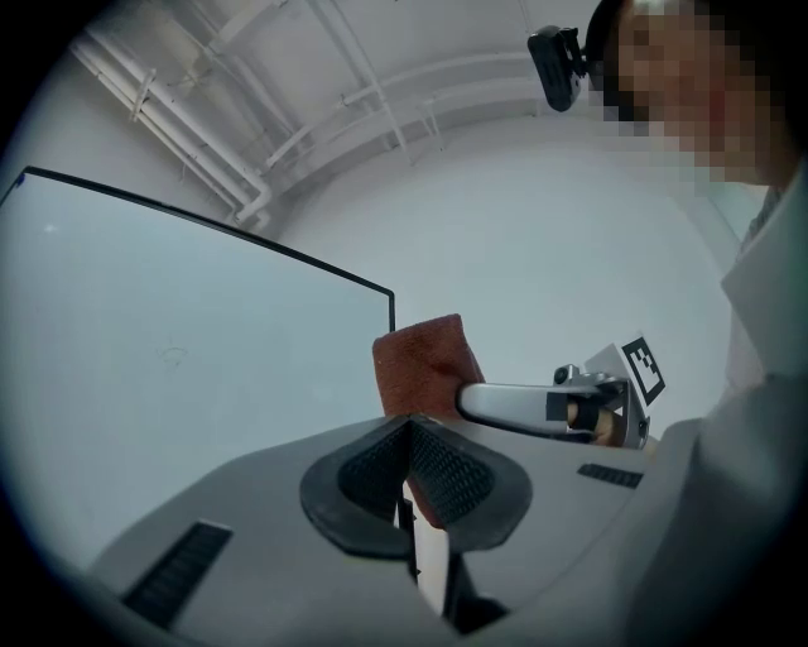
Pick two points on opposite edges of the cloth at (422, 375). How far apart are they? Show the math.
True size ≈ 7.4 cm
Opposite edges: (378, 388), (475, 360)
Apparent size = √((475 - 378)² + (388 - 360)²) = 101 px
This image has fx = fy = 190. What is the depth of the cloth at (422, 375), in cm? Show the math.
Distance from the camera = focal length × true size / apparent size = 190 × 7.4 / 101 = 13.9 cm
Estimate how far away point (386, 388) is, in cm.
13.2
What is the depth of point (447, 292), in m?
0.751
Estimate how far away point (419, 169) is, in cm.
116.8
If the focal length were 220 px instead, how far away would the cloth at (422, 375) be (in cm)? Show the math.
Distance from the camera = focal length × true size / apparent size = 220 × 7.4 / 101 = 16.1 cm
